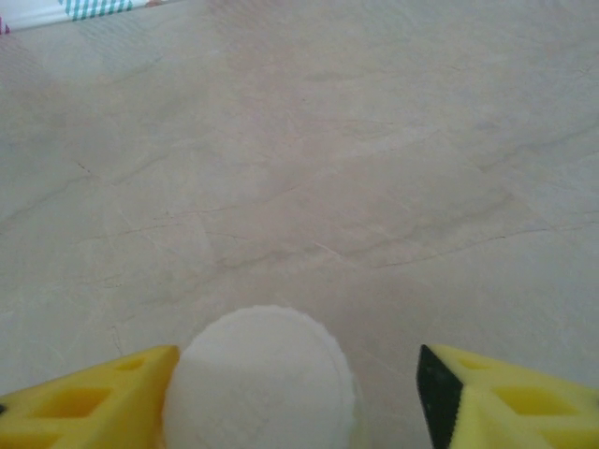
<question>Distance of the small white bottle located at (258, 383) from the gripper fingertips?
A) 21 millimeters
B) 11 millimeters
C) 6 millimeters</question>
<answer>A</answer>
